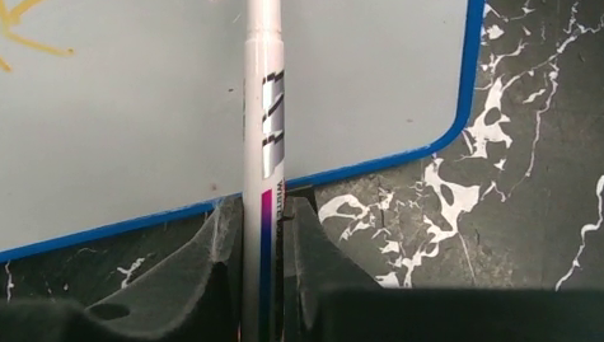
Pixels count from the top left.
1. How far back from the lens is pixel (473, 219)?
9.9 inches
2. How far back from the lens is pixel (150, 200)?
8.5 inches
3. How far back from the lens is pixel (200, 101)?
7.2 inches
4. How far back from the lens is pixel (317, 83)?
7.4 inches
5. How far back from the lens is pixel (51, 57)?
6.3 inches
6. How far back from the lens is pixel (591, 12)?
10.4 inches
7. how far between pixel (200, 101) and pixel (51, 57)
1.9 inches
8. At what distance from the camera does pixel (567, 87) appear?
10.2 inches
